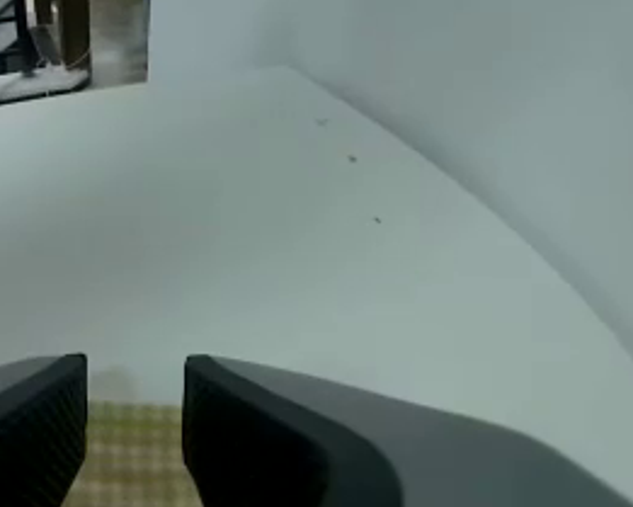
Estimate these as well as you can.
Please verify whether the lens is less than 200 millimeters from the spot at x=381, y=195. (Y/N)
N.

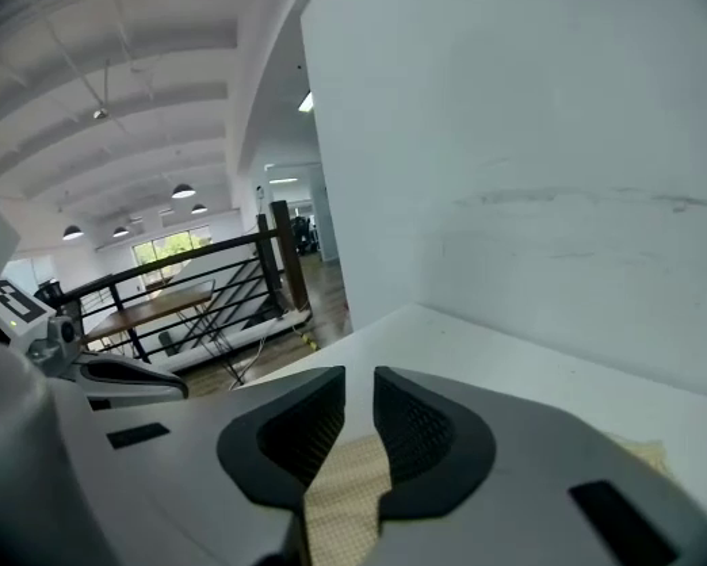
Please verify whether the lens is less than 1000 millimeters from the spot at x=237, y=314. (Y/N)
N.

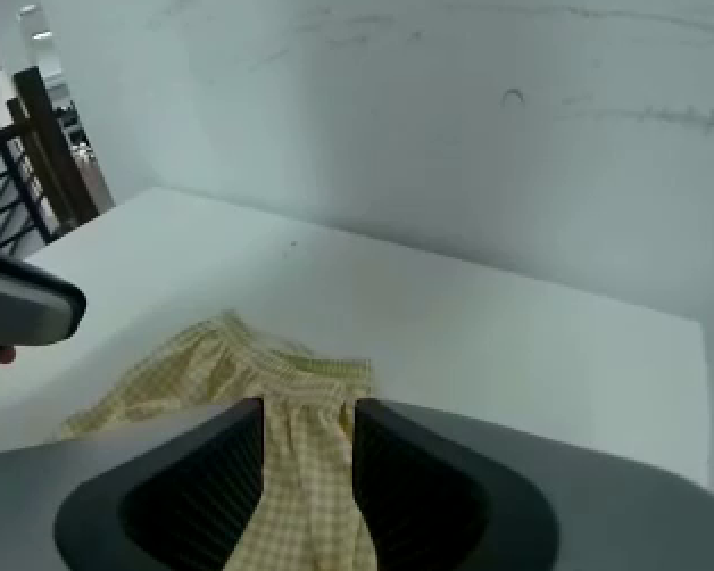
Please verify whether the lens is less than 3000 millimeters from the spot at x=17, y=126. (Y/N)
Y.

